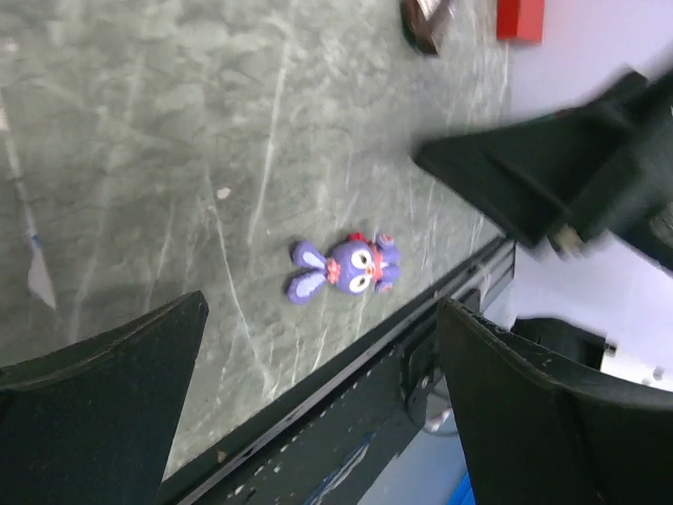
**dist the spot at pixel (175,427) to the spot at pixel (261,472)?
Options: 0.082 m | 0.158 m | 0.579 m | 0.302 m**
0.158 m

**Is the spot at pixel (435,265) set back farther from the camera than the spot at pixel (261,472)?
Options: Yes | No**
Yes

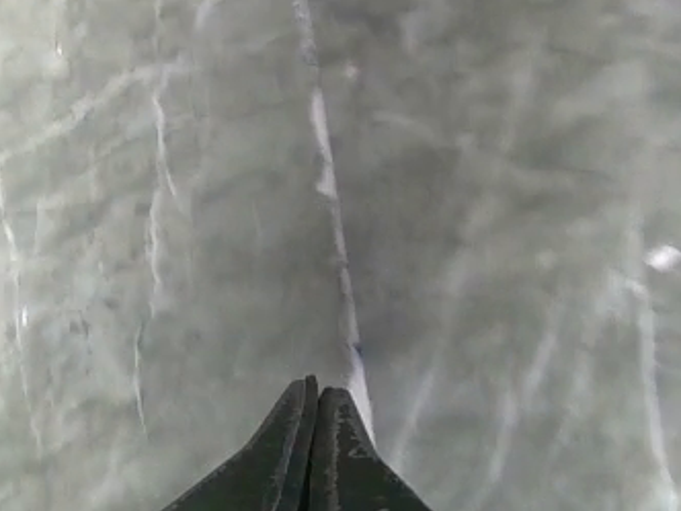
**dist the spot at pixel (136,234) to the spot at pixel (661,56)?
Options: 0.086 m | 0.129 m**
0.129 m

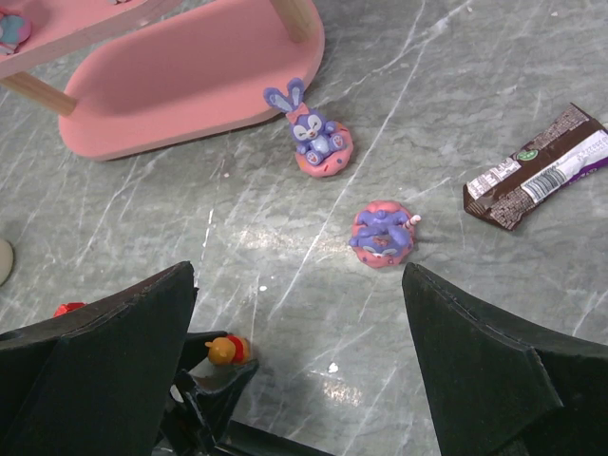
**dist the spot at pixel (445,260) to the spot at pixel (329,158)?
Options: 0.070 m | 0.149 m**
0.149 m

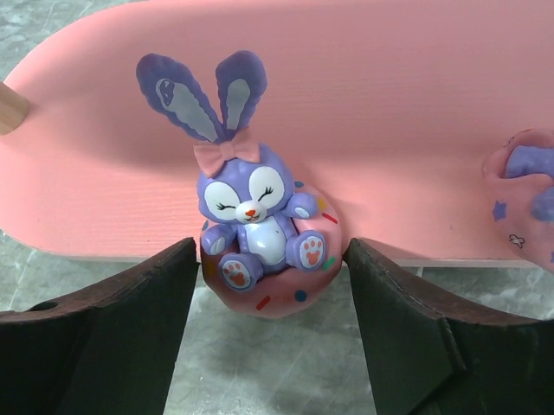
**dist the spot at pixel (530,106) to the spot at pixel (433,22)?
Options: 0.124 m | 0.071 m**
0.071 m

